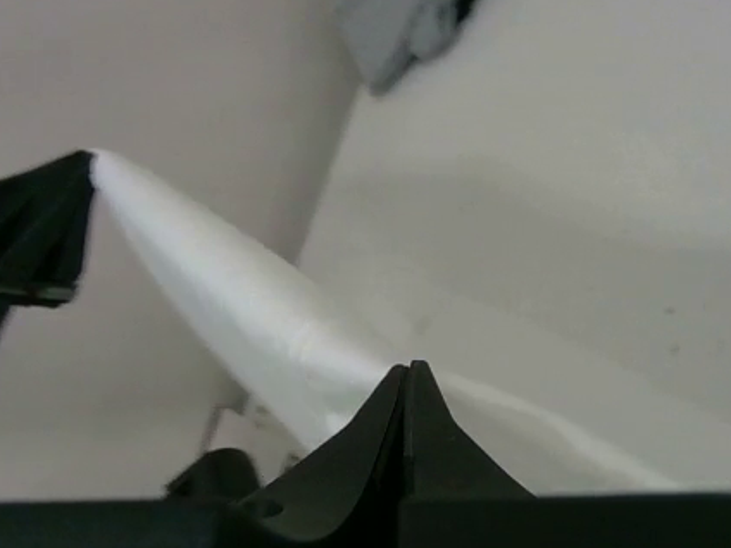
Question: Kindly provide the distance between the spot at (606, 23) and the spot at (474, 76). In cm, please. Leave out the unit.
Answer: 15.9

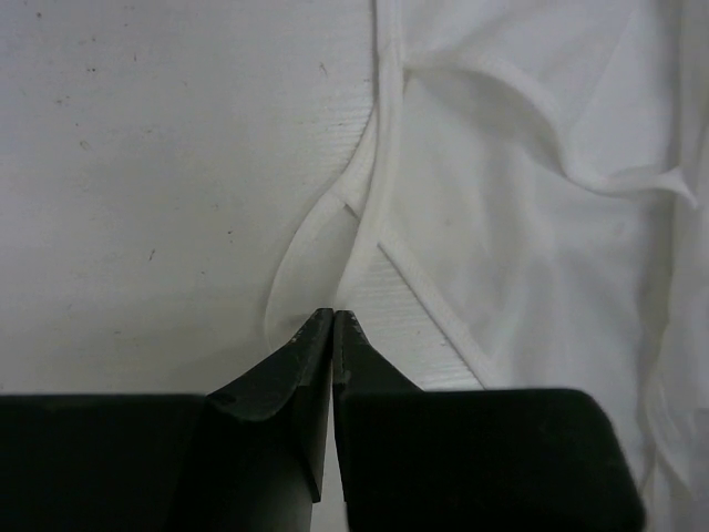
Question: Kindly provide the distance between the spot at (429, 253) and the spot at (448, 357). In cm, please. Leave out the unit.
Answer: 4.2

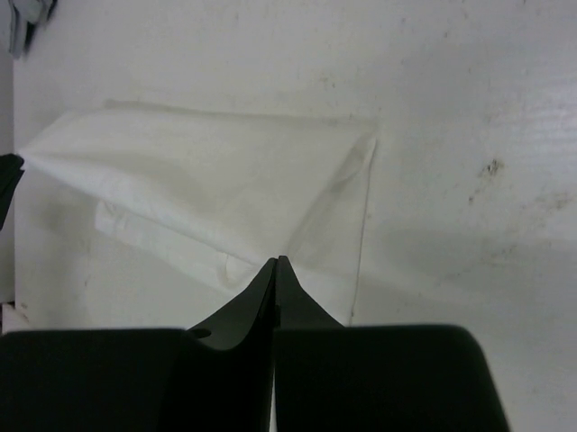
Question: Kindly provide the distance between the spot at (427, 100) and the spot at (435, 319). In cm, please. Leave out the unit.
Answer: 12.0

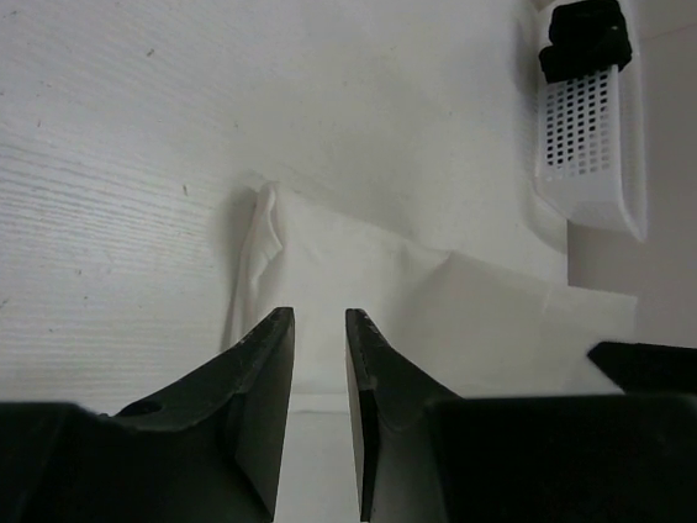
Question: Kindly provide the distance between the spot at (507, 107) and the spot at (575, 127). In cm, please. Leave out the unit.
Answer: 10.1

